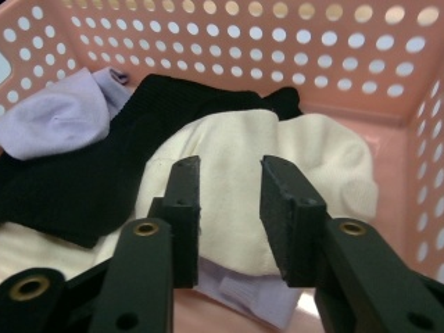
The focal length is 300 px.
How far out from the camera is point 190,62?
0.23 meters

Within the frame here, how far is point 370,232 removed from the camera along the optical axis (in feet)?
0.23

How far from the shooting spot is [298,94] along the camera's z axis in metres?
0.22

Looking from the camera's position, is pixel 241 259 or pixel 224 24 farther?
pixel 224 24

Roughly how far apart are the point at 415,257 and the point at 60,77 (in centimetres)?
27.8

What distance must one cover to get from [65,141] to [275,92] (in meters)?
0.15

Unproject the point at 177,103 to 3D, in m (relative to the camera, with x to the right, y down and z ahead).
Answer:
(-0.034, -0.047, 0.222)

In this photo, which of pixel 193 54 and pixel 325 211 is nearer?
pixel 325 211

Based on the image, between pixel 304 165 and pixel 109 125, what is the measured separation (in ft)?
0.46

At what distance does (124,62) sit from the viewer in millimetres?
254

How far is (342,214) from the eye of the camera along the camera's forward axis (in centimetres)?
14.6

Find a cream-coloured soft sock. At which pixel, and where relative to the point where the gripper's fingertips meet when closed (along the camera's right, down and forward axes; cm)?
(322, 167), offset (4.8, -0.6, 4.3)

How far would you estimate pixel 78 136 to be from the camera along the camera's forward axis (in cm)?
20.2

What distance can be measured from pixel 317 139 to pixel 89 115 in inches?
6.01

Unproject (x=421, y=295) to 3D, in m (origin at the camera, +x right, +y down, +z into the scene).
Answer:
(0.034, 0.022, 0.052)

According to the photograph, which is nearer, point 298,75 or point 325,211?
point 325,211

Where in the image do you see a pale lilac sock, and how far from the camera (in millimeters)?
(54, 117), 208 millimeters

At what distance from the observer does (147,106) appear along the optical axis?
0.22 m

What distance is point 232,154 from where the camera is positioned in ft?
0.52

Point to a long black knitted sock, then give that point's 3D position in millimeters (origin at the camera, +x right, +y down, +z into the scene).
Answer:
[86,172], at (-87, 4, 190)
